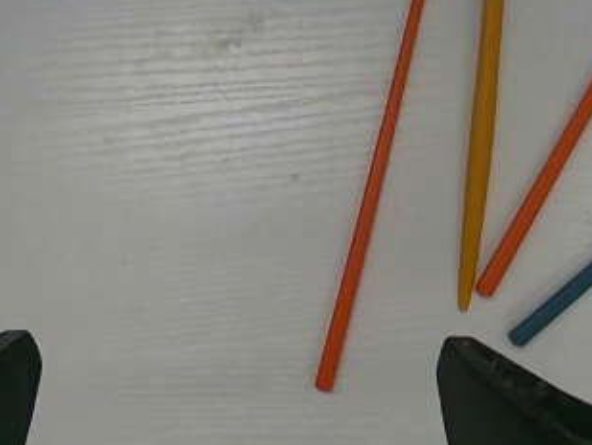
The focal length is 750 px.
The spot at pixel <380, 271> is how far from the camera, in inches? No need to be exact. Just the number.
11
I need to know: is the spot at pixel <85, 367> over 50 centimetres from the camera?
No
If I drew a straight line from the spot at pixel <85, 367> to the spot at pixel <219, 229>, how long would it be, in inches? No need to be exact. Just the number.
3
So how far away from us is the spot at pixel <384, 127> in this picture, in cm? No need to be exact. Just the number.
29
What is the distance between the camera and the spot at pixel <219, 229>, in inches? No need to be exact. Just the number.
12
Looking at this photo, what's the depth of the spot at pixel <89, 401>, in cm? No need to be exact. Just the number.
29
